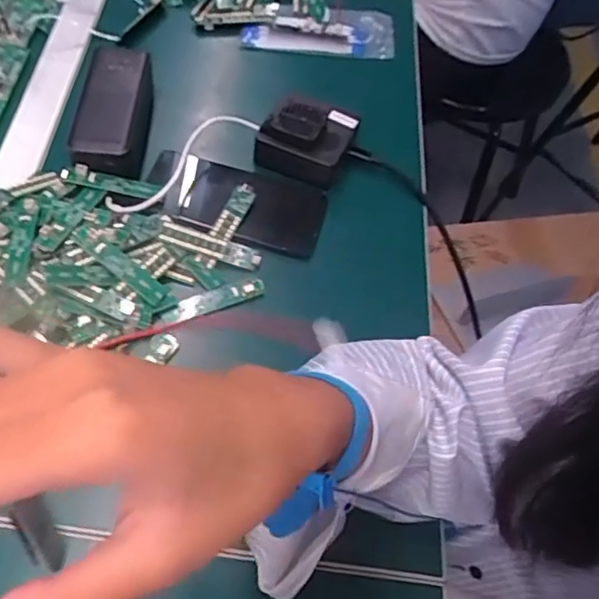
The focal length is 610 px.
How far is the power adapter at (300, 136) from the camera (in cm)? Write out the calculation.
Endpoints: (260, 125), (345, 154)
Real size ≈ 8.0 cm
Apparent size = √((345 - 260)² + (154 - 125)²) = 90 px
Distance = focal length · real size / apparent size = 610 · 8.0 / 90 = 54.2 cm
